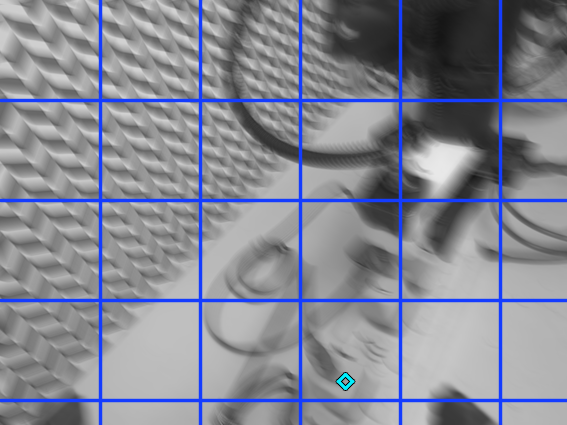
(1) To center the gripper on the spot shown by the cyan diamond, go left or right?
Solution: right
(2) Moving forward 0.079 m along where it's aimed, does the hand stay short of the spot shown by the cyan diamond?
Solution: Yes
